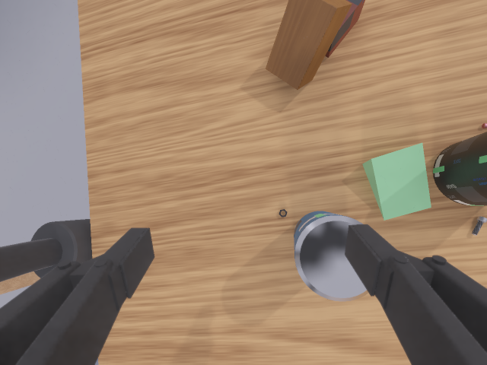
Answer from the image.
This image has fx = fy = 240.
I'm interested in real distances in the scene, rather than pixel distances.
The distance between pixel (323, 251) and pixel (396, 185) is 0.153 m.
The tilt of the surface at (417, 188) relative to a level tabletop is 25°.
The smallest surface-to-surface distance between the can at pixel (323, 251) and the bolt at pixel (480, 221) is 0.129 m.
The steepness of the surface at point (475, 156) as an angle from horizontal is 90°.
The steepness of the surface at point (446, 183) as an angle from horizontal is 90°.
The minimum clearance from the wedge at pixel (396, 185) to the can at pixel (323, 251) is 0.045 m.
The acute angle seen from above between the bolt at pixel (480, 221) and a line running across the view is 62°.
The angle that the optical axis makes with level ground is 77°.
